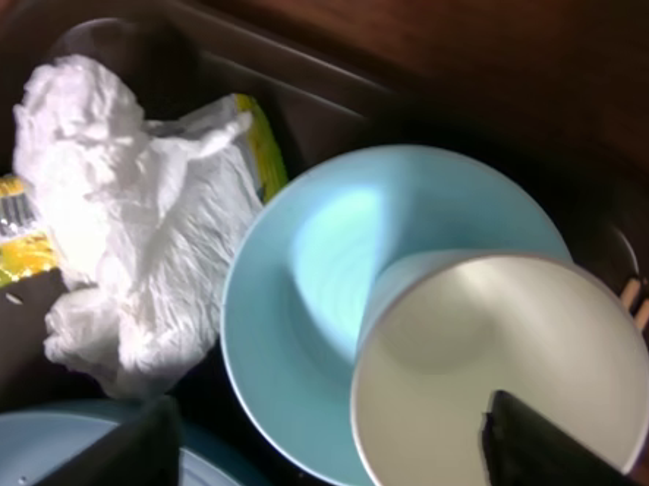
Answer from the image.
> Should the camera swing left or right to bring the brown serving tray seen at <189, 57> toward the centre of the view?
Left.
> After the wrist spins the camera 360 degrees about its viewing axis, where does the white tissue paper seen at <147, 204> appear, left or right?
Left.
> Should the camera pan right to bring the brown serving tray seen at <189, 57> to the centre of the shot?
No.
